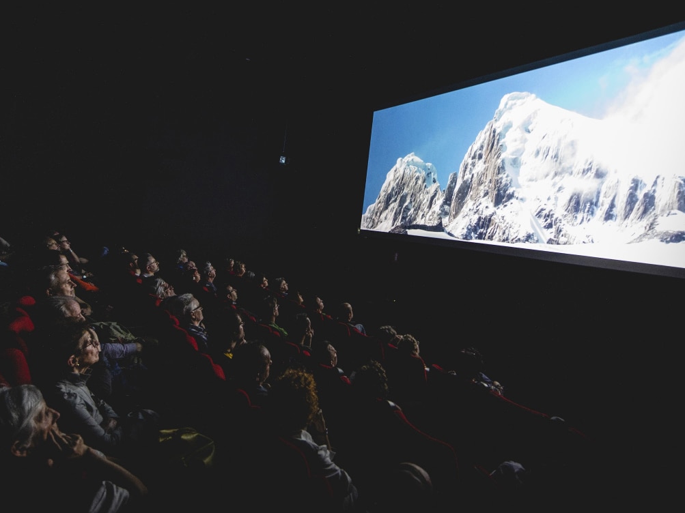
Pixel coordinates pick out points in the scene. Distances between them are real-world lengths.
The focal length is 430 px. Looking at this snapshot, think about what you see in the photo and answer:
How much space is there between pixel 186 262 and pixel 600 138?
4779 mm

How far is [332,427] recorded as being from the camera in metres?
2.31

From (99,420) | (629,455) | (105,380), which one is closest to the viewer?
(99,420)

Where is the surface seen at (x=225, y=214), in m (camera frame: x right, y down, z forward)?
(-2.26, -0.84, 8.17)

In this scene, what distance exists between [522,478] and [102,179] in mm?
7637

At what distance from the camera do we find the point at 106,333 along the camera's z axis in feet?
9.22

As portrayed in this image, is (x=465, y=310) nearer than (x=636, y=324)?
No

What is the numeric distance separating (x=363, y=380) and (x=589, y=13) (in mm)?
3811

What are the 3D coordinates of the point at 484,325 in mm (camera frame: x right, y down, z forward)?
(1628, 778, 5028)

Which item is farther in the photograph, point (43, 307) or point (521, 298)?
point (521, 298)

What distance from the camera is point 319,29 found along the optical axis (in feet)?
15.9

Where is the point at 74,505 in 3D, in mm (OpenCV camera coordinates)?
(-716, 659, 1169)

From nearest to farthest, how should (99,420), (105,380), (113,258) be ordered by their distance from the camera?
(99,420) < (105,380) < (113,258)

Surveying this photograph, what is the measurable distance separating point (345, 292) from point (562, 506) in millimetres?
5326

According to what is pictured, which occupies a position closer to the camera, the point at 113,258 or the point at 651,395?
the point at 651,395

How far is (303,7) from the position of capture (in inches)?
172

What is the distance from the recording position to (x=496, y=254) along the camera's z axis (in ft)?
14.9

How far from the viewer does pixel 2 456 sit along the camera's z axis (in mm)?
1165

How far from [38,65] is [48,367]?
695cm

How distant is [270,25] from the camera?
4.87 m

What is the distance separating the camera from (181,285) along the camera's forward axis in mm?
4435

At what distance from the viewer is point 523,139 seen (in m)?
4.29

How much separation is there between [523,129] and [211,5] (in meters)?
3.62
